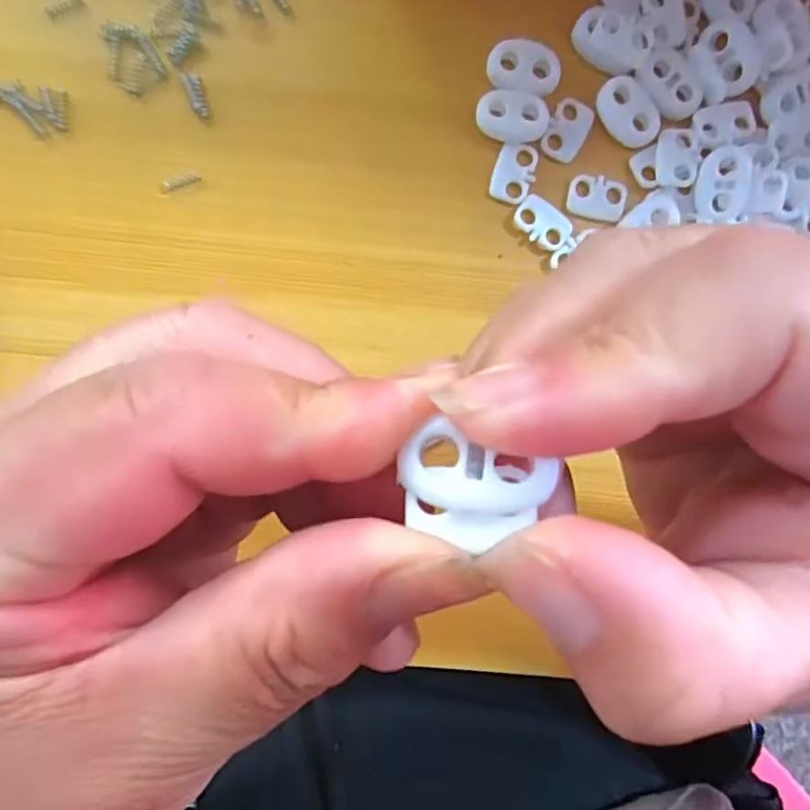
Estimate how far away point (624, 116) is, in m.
0.194
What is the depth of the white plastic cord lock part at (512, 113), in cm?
19.5
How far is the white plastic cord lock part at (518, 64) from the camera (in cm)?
19.2
